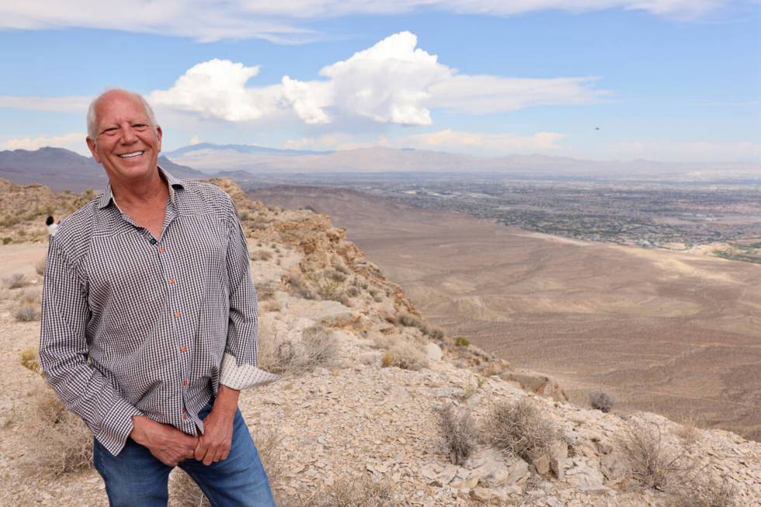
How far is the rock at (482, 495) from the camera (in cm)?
361.1
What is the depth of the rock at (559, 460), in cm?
403.1
